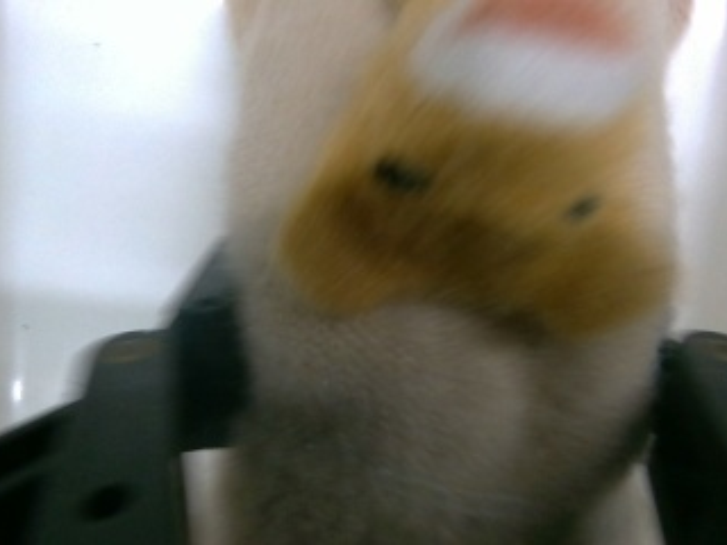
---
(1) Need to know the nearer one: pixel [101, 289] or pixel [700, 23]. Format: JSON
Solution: {"estimate": "pixel [101, 289]"}
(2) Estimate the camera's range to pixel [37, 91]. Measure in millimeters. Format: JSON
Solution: {"estimate_mm": 110}
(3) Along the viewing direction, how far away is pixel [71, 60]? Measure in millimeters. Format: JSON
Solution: {"estimate_mm": 110}
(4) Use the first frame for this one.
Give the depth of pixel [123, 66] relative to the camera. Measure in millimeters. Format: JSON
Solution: {"estimate_mm": 112}
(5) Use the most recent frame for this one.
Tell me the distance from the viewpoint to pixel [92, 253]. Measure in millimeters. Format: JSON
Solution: {"estimate_mm": 116}
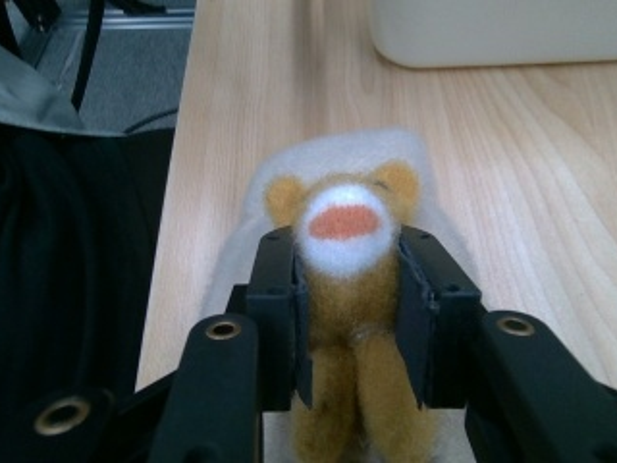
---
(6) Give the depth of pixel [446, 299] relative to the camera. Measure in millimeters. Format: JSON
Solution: {"estimate_mm": 73}
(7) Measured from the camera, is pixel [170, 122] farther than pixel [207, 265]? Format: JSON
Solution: {"estimate": true}
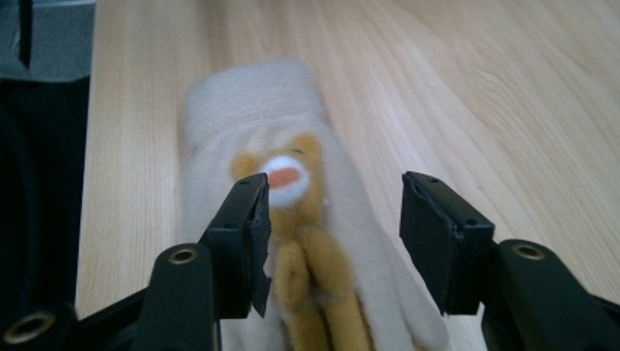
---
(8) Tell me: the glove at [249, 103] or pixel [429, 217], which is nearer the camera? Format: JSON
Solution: {"estimate": "pixel [429, 217]"}
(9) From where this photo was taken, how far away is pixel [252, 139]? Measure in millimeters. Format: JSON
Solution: {"estimate_mm": 153}
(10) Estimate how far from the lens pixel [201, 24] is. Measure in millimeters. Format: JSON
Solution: {"estimate_mm": 246}
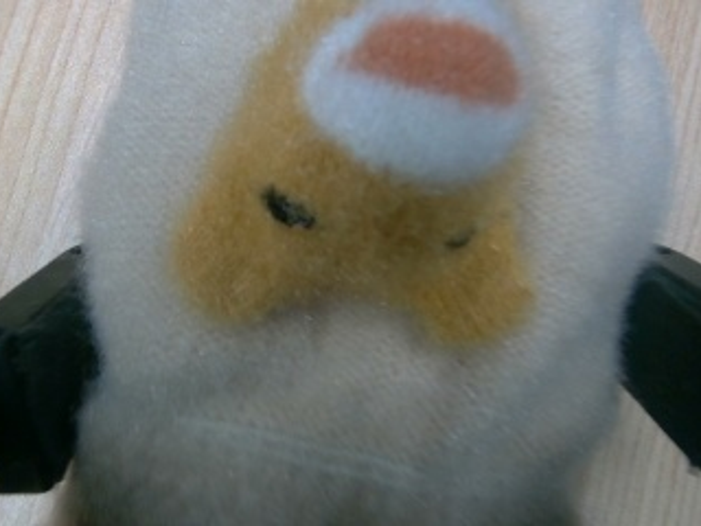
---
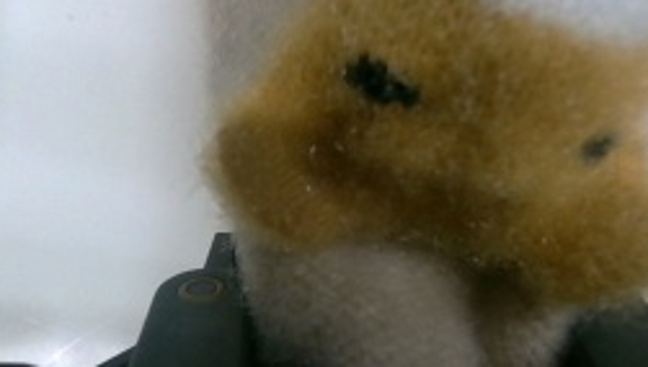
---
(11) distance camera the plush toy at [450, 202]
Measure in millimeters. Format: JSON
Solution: {"estimate_mm": 65}
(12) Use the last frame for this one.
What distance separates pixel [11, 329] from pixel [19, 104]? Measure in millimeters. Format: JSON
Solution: {"estimate_mm": 58}
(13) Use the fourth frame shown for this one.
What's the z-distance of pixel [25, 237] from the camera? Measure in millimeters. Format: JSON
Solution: {"estimate_mm": 96}
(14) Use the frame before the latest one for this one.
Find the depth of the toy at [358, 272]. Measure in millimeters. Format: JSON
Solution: {"estimate_mm": 70}
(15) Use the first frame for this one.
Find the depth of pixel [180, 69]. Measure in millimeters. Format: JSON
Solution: {"estimate_mm": 115}
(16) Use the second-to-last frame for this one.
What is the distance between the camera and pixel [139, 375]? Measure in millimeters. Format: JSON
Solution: {"estimate_mm": 70}
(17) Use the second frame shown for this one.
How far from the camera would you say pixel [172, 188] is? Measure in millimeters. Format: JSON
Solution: {"estimate_mm": 251}
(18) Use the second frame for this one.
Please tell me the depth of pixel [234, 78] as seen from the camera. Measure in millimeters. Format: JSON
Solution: {"estimate_mm": 290}
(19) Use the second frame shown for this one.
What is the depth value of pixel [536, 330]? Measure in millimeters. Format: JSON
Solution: {"estimate_mm": 67}
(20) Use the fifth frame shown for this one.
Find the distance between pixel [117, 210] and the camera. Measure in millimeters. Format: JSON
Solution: {"estimate_mm": 150}
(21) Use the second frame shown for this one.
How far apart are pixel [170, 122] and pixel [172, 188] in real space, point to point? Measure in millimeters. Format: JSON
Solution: {"estimate_mm": 910}
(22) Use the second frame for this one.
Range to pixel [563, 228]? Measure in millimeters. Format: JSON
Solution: {"estimate_mm": 224}
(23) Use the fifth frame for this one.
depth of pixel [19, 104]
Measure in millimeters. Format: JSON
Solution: {"estimate_mm": 143}
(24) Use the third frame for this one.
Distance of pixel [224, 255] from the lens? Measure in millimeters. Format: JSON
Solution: {"estimate_mm": 70}
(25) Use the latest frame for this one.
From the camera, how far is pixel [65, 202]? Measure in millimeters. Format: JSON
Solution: {"estimate_mm": 147}
